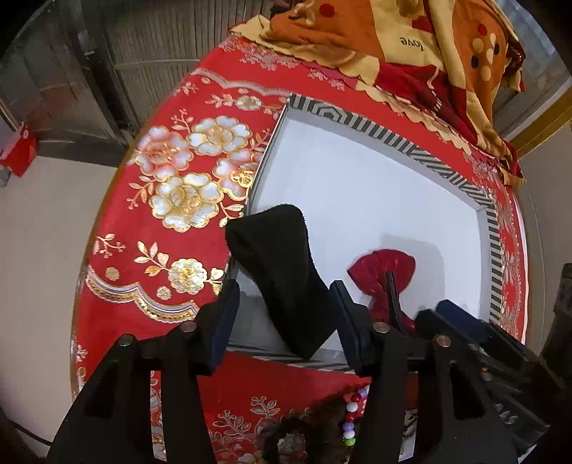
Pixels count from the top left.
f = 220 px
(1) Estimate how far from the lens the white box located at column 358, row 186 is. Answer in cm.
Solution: 20.9
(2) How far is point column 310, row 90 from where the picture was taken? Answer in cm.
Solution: 25.0
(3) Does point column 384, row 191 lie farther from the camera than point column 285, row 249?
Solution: yes
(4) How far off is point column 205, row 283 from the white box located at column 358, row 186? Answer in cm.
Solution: 16.8
